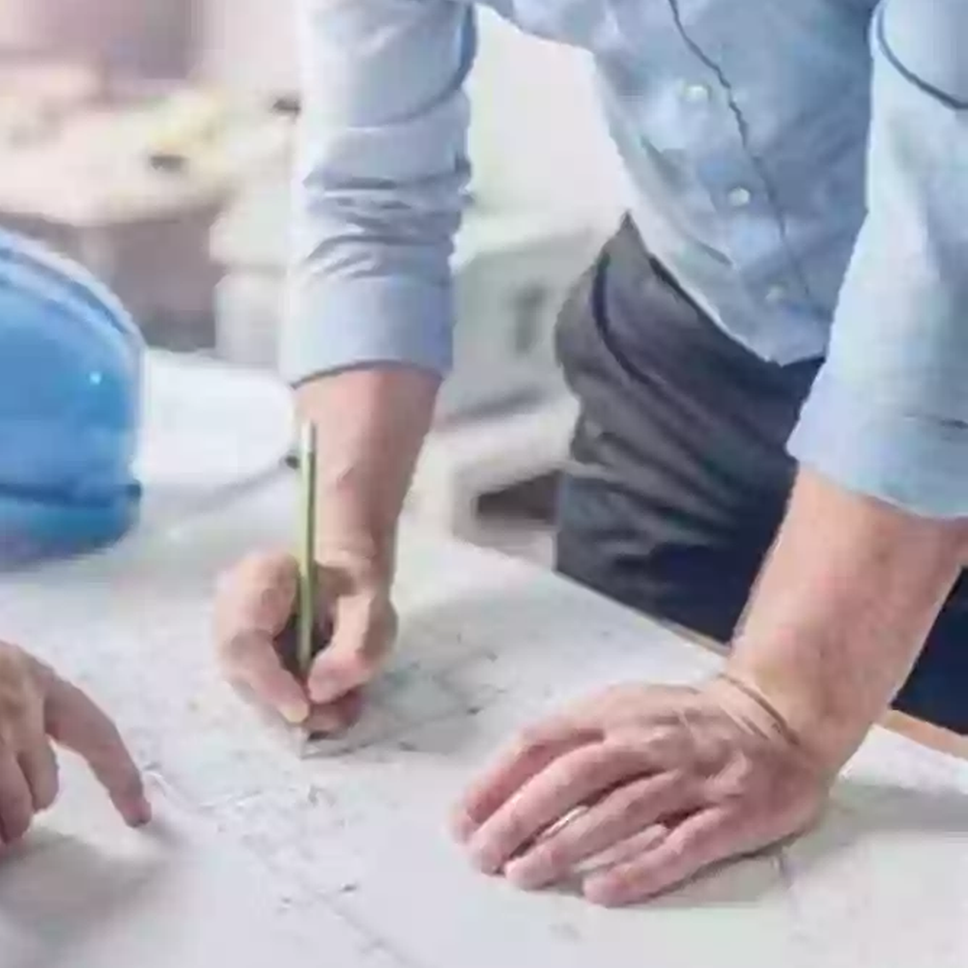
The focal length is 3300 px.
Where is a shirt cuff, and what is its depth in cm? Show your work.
Pixel: (367, 328)
Edges: (281, 338), (452, 319)
Apparent size = √((452 − 281)² + (338 − 319)²) = 172 px
Physical size ≈ 10.0 cm
Depth = focal length × physical size / apparent size = 3300 × 10.0 / 172 = 191.9 cm
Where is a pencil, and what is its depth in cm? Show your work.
Pixel: (306, 548)
Edges: (306, 677), (307, 420)
Apparent size = √((307 − 306)² + (677 − 420)²) = 257 px
Physical size ≈ 13.6 cm
Depth = focal length × physical size / apparent size = 3300 × 13.6 / 257 = 174.6 cm
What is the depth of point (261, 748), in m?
1.688
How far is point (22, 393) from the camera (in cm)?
190.4
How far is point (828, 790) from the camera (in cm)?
161.4
